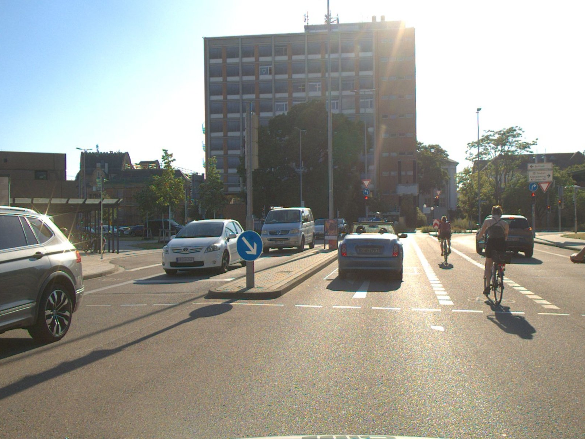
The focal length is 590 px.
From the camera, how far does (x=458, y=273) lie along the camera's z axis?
16.2 meters

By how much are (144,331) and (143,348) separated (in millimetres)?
1042

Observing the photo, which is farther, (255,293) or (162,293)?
(162,293)

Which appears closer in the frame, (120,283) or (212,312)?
(212,312)

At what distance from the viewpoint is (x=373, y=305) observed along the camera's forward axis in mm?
10328

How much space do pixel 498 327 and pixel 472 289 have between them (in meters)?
4.41

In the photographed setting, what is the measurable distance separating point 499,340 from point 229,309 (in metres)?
4.54

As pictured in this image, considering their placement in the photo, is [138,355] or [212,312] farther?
[212,312]

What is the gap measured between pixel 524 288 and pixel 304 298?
5135 mm

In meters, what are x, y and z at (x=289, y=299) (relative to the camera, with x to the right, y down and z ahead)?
(-0.07, 1.45, 11.24)

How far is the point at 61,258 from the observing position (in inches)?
313

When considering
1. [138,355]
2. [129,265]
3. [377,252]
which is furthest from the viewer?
[129,265]

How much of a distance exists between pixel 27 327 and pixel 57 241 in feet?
3.56

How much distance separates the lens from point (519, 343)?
7240mm

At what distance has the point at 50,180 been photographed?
2146 inches

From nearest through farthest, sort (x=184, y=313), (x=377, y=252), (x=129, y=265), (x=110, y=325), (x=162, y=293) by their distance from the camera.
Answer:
1. (x=110, y=325)
2. (x=184, y=313)
3. (x=162, y=293)
4. (x=377, y=252)
5. (x=129, y=265)

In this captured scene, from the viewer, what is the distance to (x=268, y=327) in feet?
27.5

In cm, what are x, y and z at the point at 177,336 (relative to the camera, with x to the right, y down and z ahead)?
(-151, 146, 787)

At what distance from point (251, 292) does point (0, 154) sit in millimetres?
48675

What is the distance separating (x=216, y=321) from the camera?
8906 mm

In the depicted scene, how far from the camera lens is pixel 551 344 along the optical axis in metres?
7.19

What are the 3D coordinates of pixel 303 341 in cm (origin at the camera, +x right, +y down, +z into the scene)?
(14, 147, 748)

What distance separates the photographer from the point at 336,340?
7.53m
